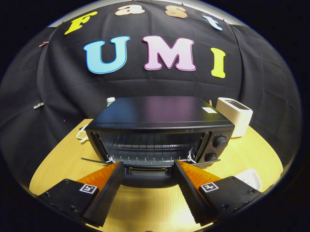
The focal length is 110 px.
> does point (x=164, y=73) sit further than 980 mm away from the lens
Answer yes or no.
no
> Quick one: depth of point (x=176, y=70)?
approximately 648 mm
> How far away from the viewer does point (x=107, y=79) sit?
approximately 614 mm
> Check whether the distance from the camera to point (x=141, y=68) is below 1000 mm. Answer yes or no.
yes
> Does the gap between the lens and point (x=98, y=76) exceed 800 mm? Answer yes or no.
no
> How far off is point (x=146, y=76) from whoever took this picture?
approximately 645 mm
